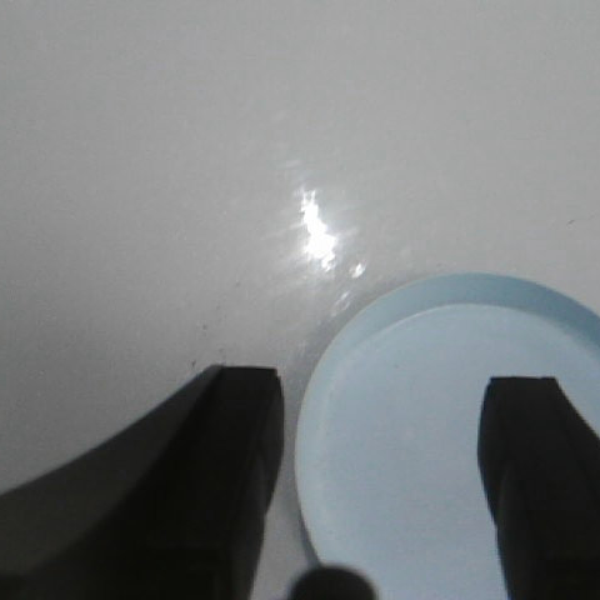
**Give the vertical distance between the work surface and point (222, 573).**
22 cm

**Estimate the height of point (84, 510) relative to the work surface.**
23 cm

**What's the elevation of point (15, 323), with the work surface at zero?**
0 cm

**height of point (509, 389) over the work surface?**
20 cm

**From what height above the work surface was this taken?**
31 cm

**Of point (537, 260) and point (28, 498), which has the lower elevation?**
point (537, 260)

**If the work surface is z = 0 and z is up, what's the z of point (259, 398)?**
20 cm

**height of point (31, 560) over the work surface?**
24 cm

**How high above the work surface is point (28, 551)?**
24 cm

